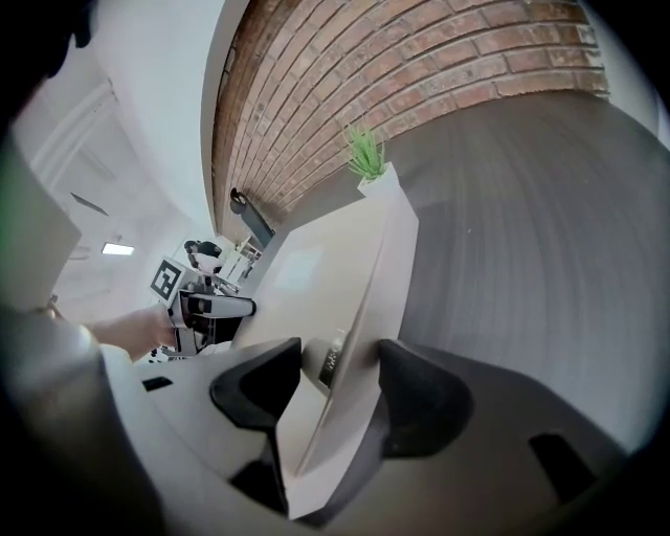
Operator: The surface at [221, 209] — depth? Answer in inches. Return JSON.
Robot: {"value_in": 72.7}
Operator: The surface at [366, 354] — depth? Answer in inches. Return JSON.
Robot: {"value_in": 3.6}
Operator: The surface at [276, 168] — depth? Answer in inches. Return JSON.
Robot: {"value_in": 31.0}
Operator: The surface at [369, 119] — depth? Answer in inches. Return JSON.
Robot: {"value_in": 16.1}
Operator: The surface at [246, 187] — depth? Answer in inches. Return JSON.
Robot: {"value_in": 43.2}
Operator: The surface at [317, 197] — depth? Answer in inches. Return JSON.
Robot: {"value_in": 23.2}
